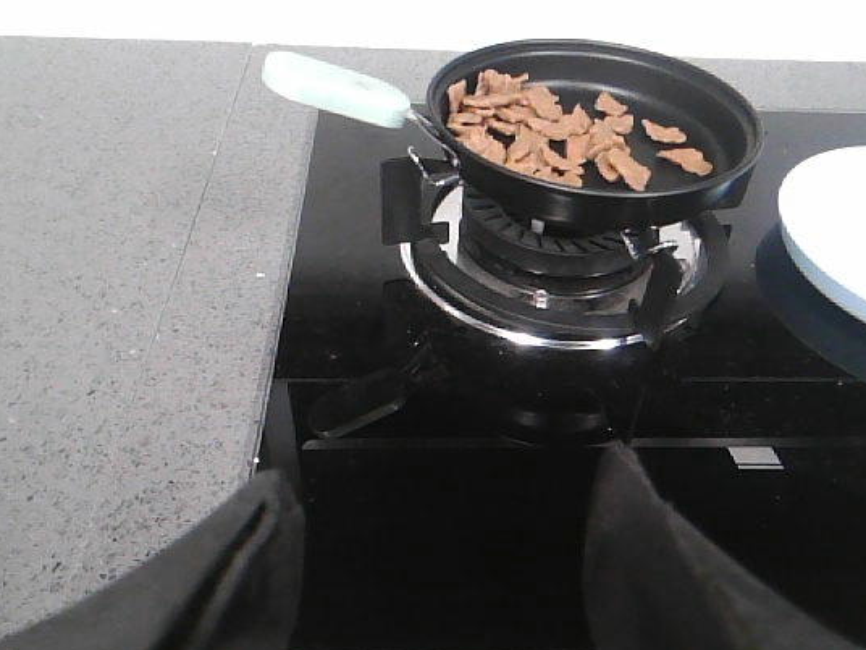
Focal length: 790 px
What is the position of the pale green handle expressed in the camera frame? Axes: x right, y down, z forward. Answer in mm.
-65, -112, 328
